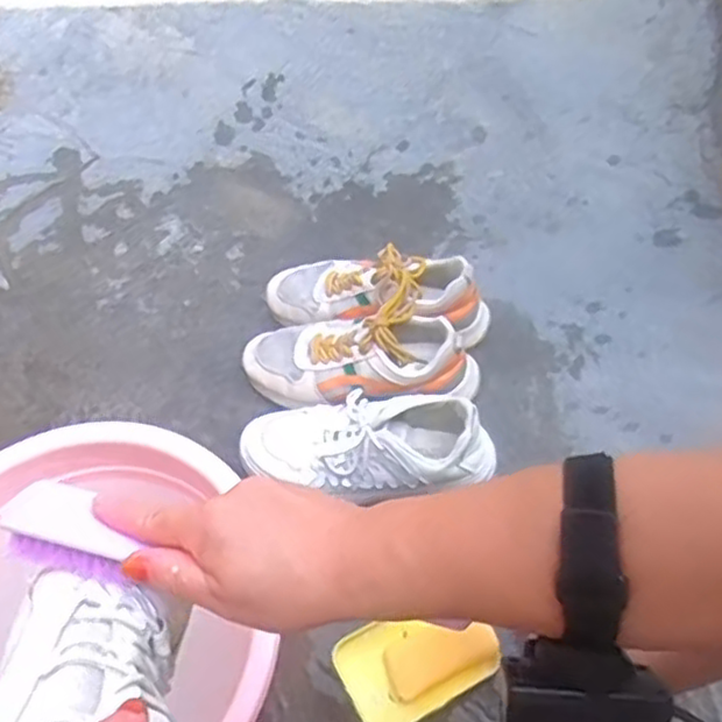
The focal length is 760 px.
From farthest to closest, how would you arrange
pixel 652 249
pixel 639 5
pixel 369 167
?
pixel 639 5 > pixel 369 167 > pixel 652 249

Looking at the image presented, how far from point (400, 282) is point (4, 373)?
48.2cm

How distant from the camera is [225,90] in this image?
1125 millimetres

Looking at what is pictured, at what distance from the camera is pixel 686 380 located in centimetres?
83.4

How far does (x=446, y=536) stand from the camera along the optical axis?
12.98 inches

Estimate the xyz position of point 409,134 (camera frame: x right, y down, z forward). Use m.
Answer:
(0.067, -0.313, 1.052)

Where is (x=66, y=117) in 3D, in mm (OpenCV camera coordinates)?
(-431, -357, 1117)

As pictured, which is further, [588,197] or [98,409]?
[588,197]

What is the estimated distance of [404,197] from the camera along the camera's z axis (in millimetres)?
1002

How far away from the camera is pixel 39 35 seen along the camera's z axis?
47.94 inches

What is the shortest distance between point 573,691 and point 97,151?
98.7cm

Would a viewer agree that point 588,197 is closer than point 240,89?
Yes

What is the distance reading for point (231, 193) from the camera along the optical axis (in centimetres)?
102.1

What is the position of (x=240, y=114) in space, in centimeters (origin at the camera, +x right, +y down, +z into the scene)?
(-17.3, -35.3, 109.3)

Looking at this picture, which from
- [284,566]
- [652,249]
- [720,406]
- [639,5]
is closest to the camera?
[284,566]

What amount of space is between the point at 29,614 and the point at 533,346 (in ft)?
2.01

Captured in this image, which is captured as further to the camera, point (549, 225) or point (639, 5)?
point (639, 5)

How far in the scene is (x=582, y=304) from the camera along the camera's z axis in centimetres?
88.6

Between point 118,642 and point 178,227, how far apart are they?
0.71 m

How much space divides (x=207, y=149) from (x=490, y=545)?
871 mm

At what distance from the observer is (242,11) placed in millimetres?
1234

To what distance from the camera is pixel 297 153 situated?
3.456ft

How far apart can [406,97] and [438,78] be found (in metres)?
0.06
